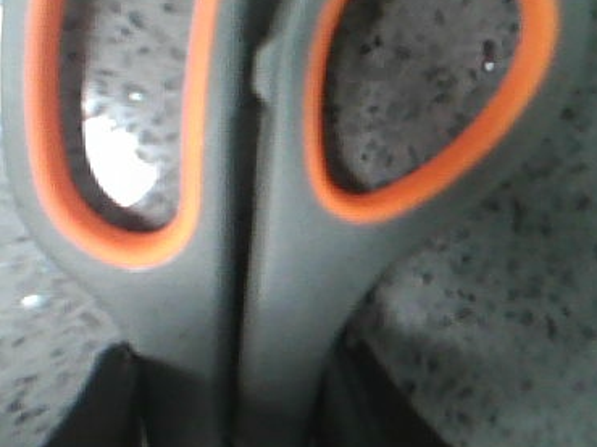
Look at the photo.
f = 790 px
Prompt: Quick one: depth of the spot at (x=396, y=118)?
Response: ~12.1cm.

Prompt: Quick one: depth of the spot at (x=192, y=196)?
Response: ~11.6cm.

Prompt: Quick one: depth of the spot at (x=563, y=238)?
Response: ~12.8cm.

